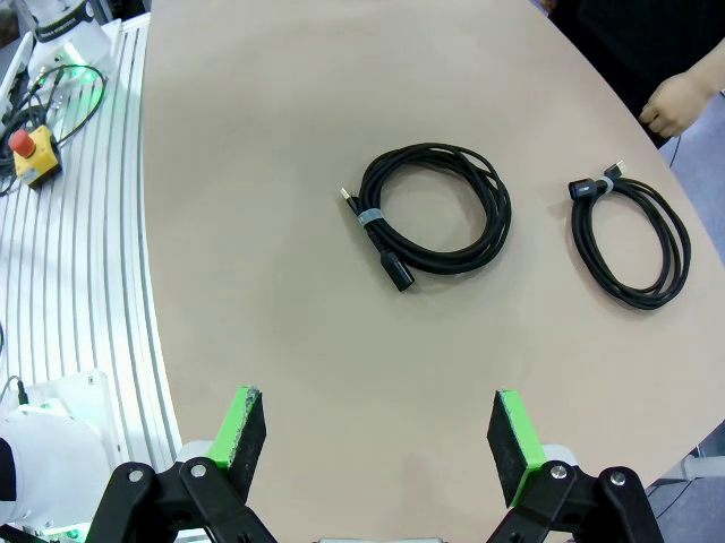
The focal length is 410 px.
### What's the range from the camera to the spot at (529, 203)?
37.4 centimetres.

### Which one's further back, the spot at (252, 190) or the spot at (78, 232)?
The spot at (78, 232).

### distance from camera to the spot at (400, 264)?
32.7 centimetres.

